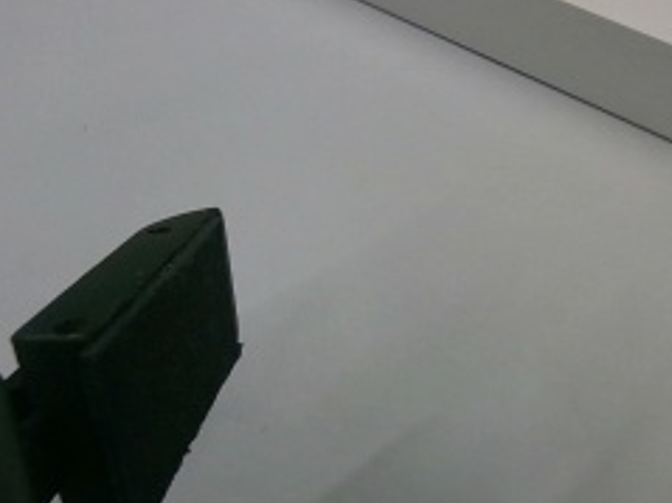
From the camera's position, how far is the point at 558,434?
128mm

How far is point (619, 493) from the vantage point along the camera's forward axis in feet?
0.387

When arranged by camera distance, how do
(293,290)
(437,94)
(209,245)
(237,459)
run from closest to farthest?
(209,245) < (237,459) < (293,290) < (437,94)

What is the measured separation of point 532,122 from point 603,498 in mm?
126

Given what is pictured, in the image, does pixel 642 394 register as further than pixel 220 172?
No

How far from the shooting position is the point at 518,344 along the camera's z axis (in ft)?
0.471

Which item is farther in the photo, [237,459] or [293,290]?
[293,290]

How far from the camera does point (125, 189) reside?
18.6 cm

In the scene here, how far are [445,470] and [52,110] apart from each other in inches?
6.62

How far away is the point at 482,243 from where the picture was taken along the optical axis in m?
0.166

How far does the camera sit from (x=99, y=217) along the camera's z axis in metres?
0.179

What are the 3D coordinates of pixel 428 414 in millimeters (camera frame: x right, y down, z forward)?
(21, 36, 133)

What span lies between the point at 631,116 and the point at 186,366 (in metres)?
0.171

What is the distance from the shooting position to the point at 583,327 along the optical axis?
145 mm

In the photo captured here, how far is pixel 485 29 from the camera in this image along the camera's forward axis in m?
0.216

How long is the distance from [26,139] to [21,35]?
2.44 inches

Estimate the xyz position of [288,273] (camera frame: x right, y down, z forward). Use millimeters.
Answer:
(-12, 6, 162)

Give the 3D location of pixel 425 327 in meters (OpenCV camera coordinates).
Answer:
(0.022, 0.019, 0.149)

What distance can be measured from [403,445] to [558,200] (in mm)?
89

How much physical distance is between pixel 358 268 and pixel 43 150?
10.5cm

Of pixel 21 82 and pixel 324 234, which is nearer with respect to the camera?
pixel 324 234

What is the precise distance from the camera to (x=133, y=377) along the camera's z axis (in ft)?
0.252

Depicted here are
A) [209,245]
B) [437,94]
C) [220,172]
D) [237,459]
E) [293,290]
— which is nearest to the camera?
[209,245]
